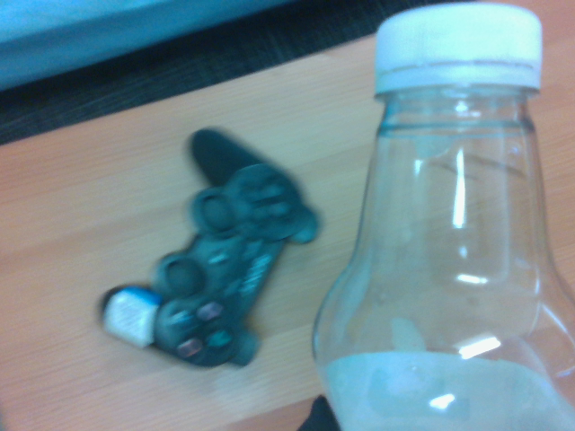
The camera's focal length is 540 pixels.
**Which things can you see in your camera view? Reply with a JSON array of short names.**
["bottle", "game controller", "wooden surface", "blue object"]

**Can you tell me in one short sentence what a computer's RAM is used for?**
RAM temporarily holds the data and programs a computer is currently using.

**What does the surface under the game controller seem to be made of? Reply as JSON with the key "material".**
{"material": "wood"}

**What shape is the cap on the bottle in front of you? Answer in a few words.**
Round, like a short cylinder

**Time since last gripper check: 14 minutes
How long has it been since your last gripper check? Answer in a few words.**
14 minutes

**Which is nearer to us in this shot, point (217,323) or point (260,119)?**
point (217,323)

